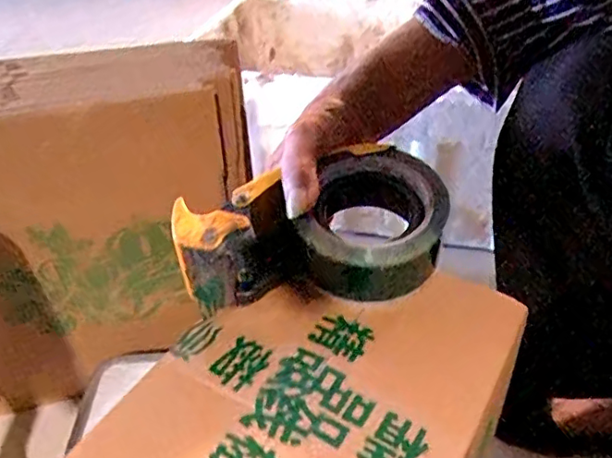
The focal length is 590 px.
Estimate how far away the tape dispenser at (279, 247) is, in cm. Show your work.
Edge pixels: (181, 274), (449, 198)
Physical size ~ 17.9 cm
Apparent size = sqrt((449 - 181)**2 + (274 - 198)**2) = 279 px
Depth = focal length * physical size / apparent size = 590 * 17.9 / 279 = 37.9 cm
